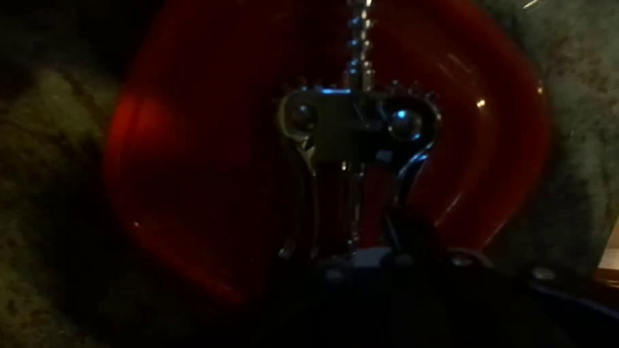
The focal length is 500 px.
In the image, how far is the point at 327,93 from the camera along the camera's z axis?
0.567 ft

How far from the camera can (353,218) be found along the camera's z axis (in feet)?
0.62

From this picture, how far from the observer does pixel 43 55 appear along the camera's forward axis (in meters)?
0.19

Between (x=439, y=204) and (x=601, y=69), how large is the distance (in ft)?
0.26

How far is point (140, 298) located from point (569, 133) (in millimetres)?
210

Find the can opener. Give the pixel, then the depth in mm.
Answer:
[345, 121], 174 mm

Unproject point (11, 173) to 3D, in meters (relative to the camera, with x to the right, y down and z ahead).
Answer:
(-0.130, 0.000, 0.217)

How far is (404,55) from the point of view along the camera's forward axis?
0.592ft

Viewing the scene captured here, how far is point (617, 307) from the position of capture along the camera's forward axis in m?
0.11

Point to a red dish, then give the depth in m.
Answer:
(175,147), 0.198 m

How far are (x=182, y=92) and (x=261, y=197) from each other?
0.05m

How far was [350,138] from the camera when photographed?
175mm

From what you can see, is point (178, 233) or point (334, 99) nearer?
point (334, 99)

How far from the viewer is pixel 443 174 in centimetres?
19.9

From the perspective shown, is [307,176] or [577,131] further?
[577,131]

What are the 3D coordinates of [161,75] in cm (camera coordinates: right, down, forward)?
(-5.5, -3.6, 18.4)

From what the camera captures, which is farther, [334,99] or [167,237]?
[167,237]

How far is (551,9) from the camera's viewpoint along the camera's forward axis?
0.18 metres

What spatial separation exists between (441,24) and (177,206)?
0.409 feet
